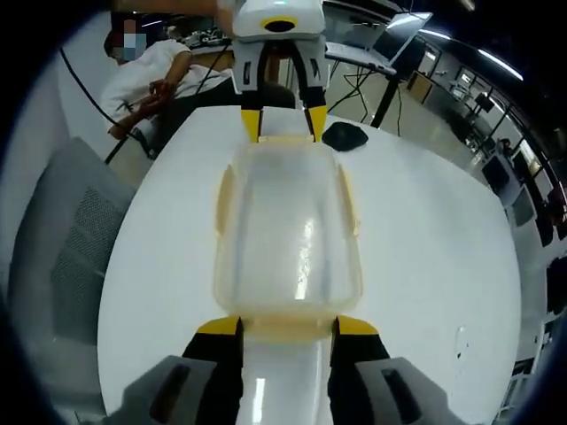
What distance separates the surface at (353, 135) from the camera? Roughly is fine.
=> Its depth is about 0.30 m.
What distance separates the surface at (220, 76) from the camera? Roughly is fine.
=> Its depth is about 0.66 m.
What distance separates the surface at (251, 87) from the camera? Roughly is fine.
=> Its depth is about 0.15 m.
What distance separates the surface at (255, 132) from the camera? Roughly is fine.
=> Its depth is about 0.18 m.
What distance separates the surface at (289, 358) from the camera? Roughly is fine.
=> Its depth is about 0.17 m.
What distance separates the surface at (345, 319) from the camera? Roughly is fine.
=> Its depth is about 0.10 m.
